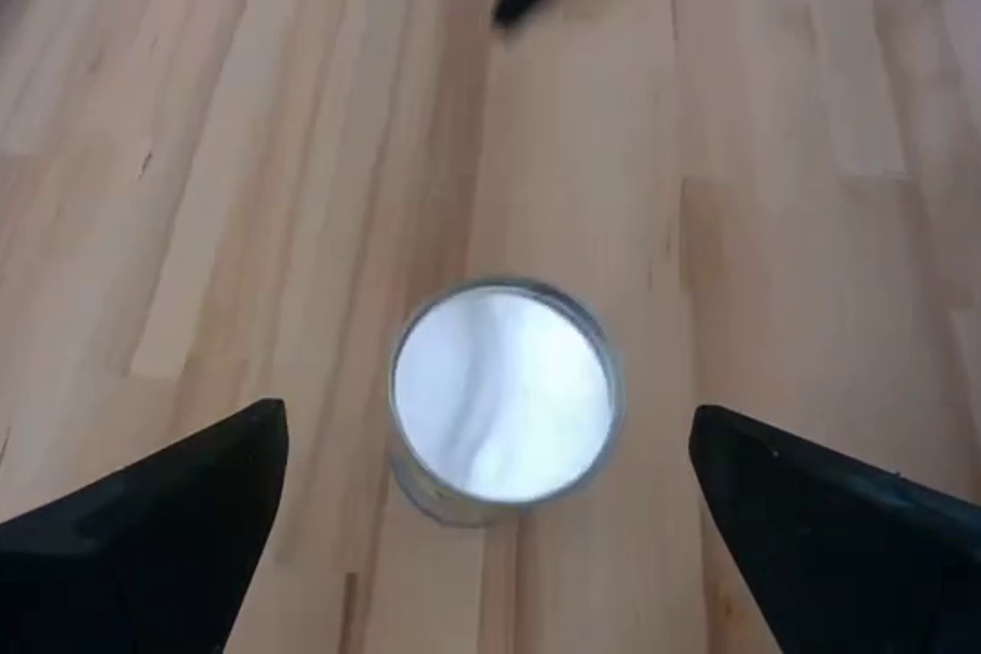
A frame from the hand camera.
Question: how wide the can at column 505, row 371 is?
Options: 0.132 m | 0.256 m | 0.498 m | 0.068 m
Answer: 0.068 m

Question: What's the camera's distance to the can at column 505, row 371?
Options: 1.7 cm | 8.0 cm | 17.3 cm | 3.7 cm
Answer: 17.3 cm

